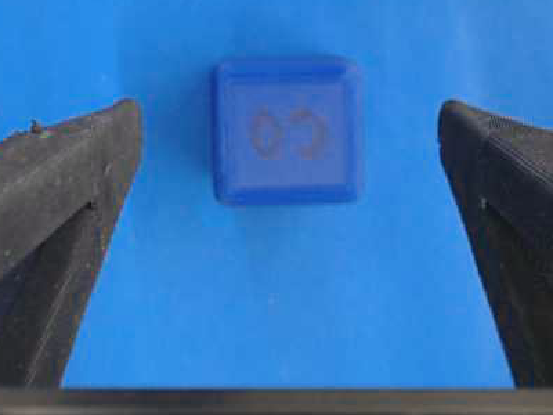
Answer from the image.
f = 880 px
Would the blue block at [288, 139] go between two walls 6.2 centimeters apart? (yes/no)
Yes

